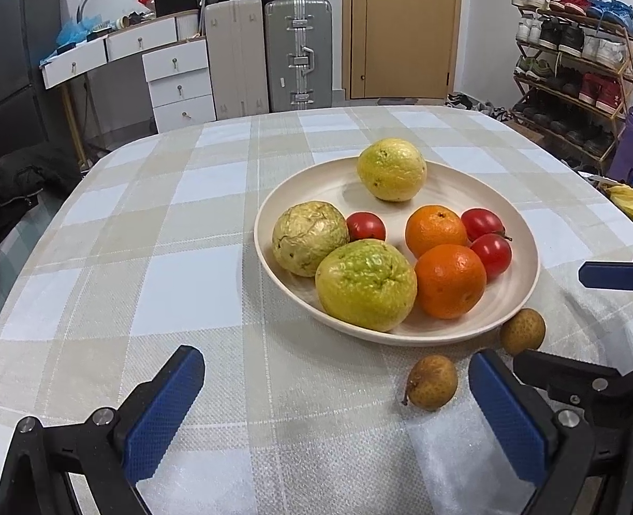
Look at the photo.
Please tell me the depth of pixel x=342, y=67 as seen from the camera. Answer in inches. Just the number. 101.2
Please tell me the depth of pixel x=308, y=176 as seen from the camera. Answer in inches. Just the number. 12.1
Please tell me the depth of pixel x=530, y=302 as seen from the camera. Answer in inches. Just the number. 8.2
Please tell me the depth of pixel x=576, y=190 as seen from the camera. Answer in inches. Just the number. 13.7
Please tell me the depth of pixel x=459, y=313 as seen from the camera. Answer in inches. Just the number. 7.3
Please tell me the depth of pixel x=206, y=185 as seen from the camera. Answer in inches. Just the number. 14.4
